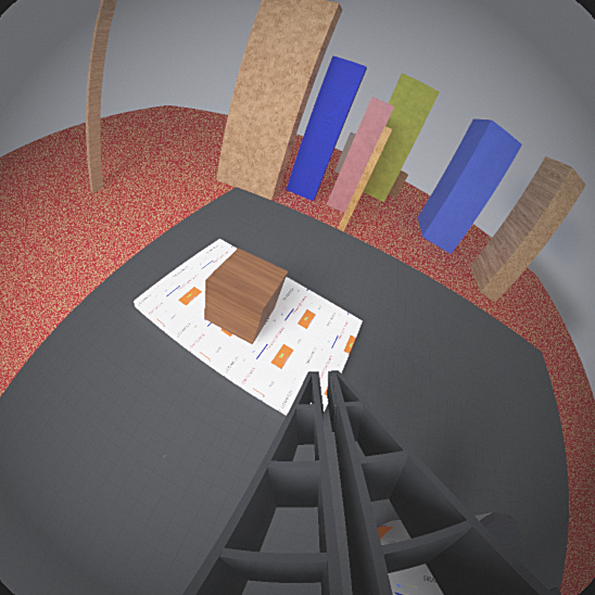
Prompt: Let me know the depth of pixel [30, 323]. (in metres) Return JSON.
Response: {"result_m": 0.62}

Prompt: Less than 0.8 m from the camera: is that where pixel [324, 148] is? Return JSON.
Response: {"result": false}

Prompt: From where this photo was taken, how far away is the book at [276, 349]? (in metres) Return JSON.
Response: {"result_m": 0.23}

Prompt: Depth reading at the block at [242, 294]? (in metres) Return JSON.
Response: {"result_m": 0.20}

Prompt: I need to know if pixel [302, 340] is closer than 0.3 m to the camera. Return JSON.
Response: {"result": true}

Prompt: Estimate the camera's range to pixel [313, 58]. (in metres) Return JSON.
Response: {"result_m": 1.01}

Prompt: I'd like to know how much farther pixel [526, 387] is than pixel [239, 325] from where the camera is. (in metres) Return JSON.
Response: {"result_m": 0.11}

